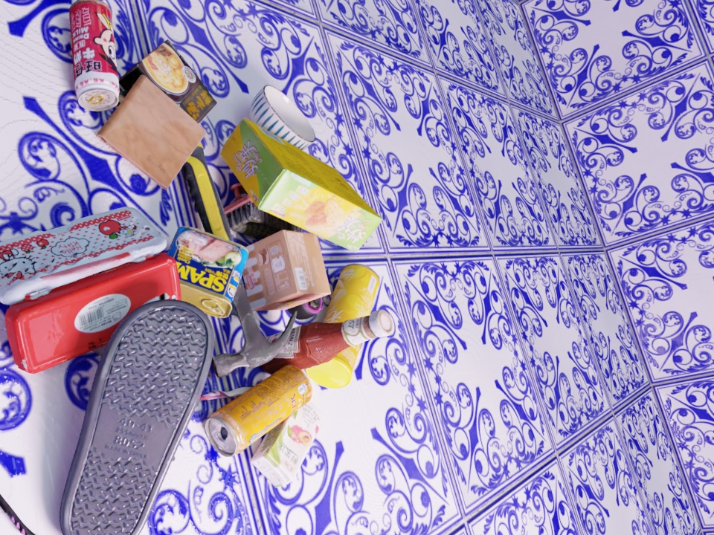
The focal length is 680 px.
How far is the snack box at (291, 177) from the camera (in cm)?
100.5
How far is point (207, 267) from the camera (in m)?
0.83
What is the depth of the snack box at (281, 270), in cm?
98.1
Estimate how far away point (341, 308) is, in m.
1.04
